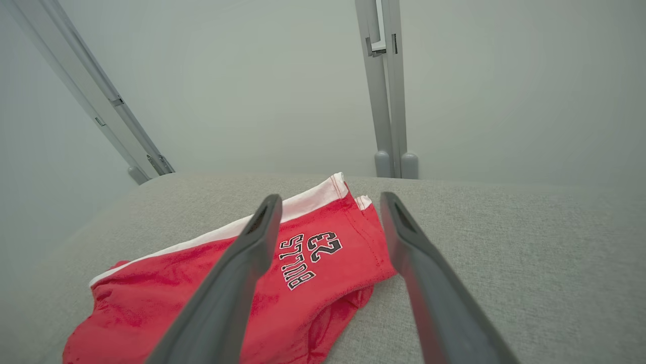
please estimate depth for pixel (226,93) 29.1 in or so.
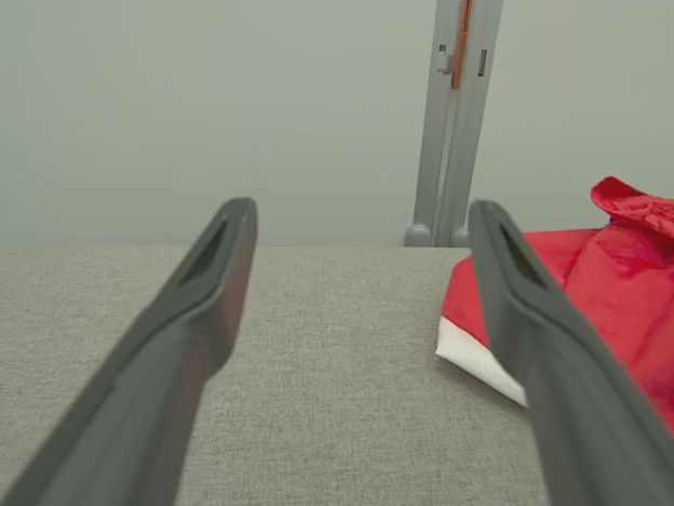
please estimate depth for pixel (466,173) 29.3 in or so.
